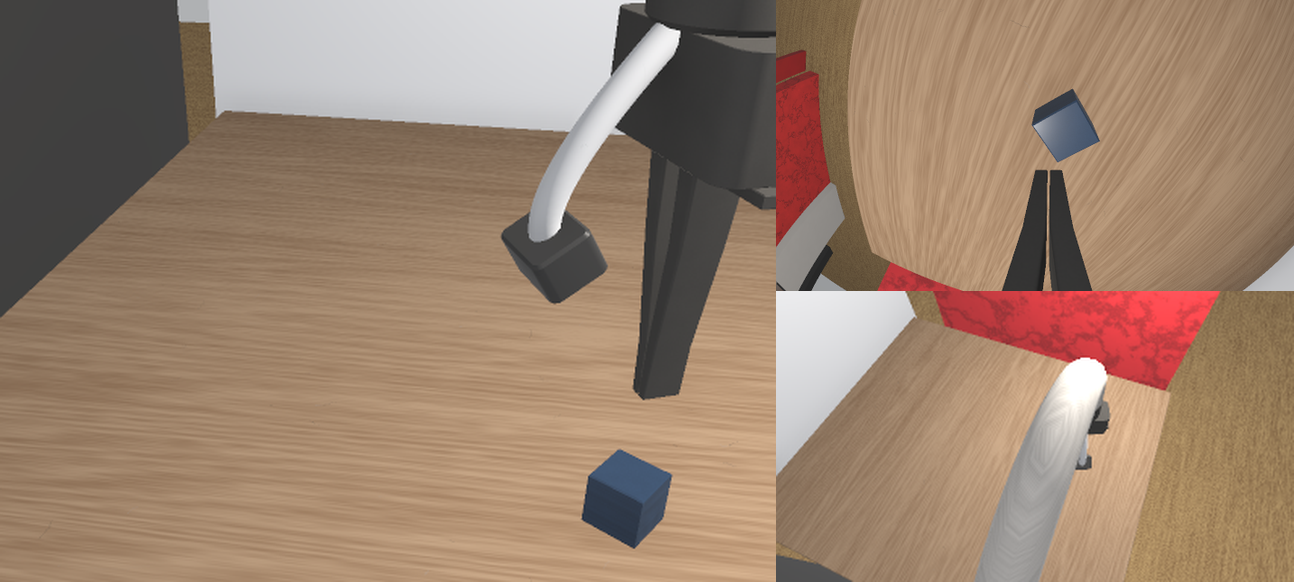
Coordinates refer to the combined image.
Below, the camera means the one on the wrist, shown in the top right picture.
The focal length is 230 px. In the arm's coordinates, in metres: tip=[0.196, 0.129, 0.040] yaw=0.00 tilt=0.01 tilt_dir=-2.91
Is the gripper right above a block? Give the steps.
Block: at (1065, 126)
Spot straight below the gripper: (1050, 130)
Offset right in the picture ≈ 0.009 m
Offset up in the picture ≈ 0.003 m
Picture right, in the arm's axes = (cos(yaw), sin(yaw)) = (cos(0.00), sin(0.00)) = (1.000, 0.000)
Picture up, in the arm's axes = (-sin(yaw), cos(yaw)) = (0.000, 1.000)
Move = offset right × picture right + offset up × picture up = 0.009 × (1.000, 0.000) + 0.003 × (0.000, 1.000) = (0.009, 0.003) m
Target = tip + move = (0.196, 0.129) + (0.009, 0.003) = (0.205, 0.132) m
Distance to move = √(0.009² + 0.003²) = 0.009 m
Lined up (within 0.02 m)? 0.009 < 0.02, so yes
